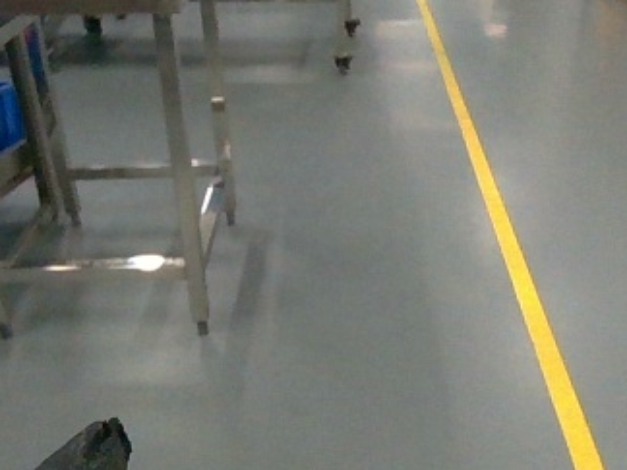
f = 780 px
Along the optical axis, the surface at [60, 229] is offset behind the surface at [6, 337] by 1.7 ft.
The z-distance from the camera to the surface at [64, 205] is 7.8 ft.
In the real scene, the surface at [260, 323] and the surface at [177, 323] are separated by 0.7 ft, point to point.
